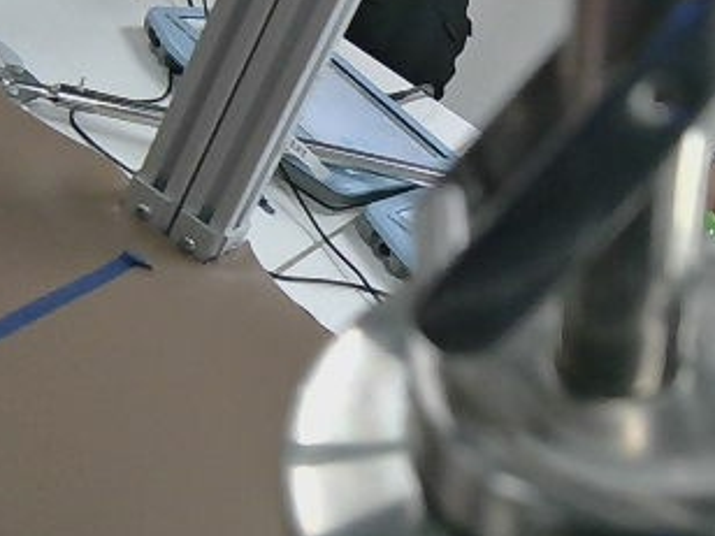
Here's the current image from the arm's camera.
Q1. If you measured from the camera, would the spot at pixel 305,476 or the spot at pixel 574,237 be closer?
A1. the spot at pixel 574,237

Q2. How far does the spot at pixel 103,3 sit from the spot at pixel 614,135? In cm, please.
A2. 104 cm

Q3. what is distance of the spot at pixel 103,3 to the camera
In cm, please.
A3. 109 cm

Q4. Checking: how far is the spot at pixel 597,316 from my camera right now? In cm, please.
A4. 14 cm

Q5. From where this photo was taken, how far away is the spot at pixel 614,135? In cm, please.
A5. 12 cm

